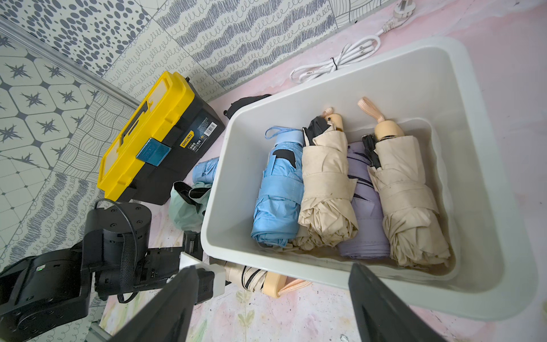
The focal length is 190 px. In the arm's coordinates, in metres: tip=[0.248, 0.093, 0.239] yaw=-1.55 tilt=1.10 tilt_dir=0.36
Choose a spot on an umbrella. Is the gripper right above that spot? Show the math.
Umbrella: at (251, 278)
Going straight down, the gripper lands at: (326, 281)
Error right in the picture: about -0.160 m
Error up in the picture: about 0.008 m
Picture right, in the arm's axes = (cos(yaw), sin(yaw)) = (cos(-1.55), sin(-1.55)) = (0.021, -1.000)
Picture up, in the arm's axes = (-sin(yaw), cos(yaw)) = (1.000, 0.021)
Move = error right * picture right + error up * picture up = -0.160 * (0.021, -1.000) + 0.008 * (1.000, 0.021) = (0.005, 0.160) m
New position = tip + move = (0.248, 0.093) + (0.005, 0.160) = (0.253, 0.253) m
Distance to move = sqrt(0.005^2 + 0.160^2) = 0.160 m
Lined up (within 0.02 m)? 0.160 >= 0.02, so no
